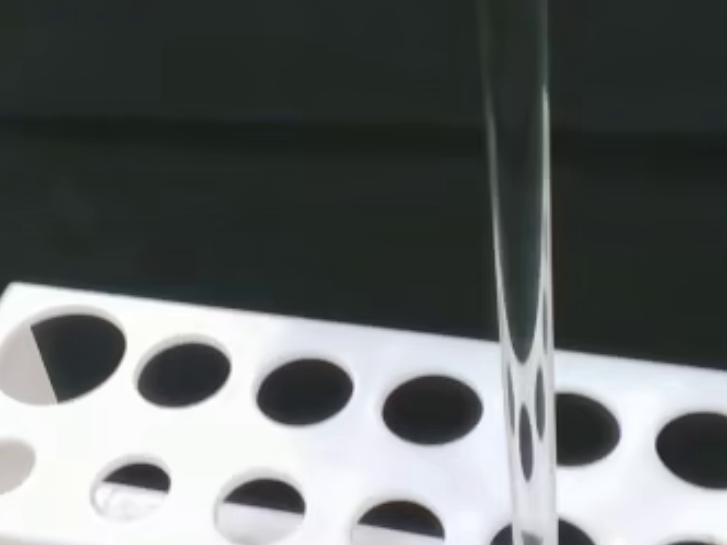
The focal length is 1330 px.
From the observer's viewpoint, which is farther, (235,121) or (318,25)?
(318,25)

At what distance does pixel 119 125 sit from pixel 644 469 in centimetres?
30.4

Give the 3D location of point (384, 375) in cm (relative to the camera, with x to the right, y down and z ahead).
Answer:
(0.5, 2.3, 29.9)

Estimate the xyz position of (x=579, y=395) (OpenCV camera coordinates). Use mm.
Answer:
(47, 27, 295)

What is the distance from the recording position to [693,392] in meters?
0.29

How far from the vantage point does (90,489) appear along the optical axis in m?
0.28

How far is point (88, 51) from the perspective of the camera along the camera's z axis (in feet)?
1.83

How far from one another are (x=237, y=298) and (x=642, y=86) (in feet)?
0.59

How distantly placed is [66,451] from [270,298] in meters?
0.16

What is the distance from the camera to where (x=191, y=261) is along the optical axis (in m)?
0.46

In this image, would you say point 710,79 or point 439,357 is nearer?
point 439,357

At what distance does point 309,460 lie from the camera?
28.2 cm

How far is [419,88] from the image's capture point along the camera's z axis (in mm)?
522

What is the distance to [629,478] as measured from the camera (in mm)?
274

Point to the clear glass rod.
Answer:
[522,346]

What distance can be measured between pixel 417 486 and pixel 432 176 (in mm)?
222

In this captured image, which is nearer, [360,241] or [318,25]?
[360,241]

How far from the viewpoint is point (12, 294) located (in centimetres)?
32.6
